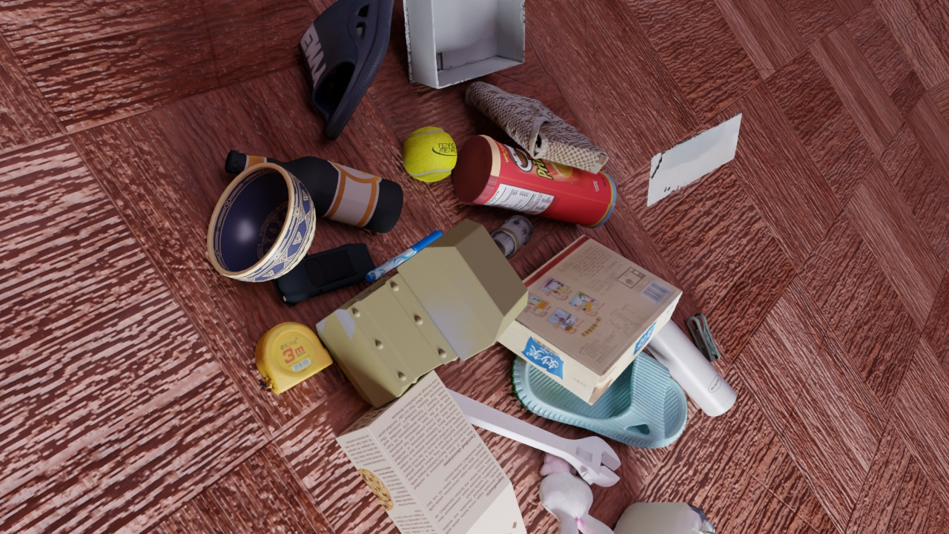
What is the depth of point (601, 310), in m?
0.804
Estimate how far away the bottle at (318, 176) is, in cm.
71.3
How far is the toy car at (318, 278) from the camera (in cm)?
70.0
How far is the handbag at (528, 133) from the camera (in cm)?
89.3
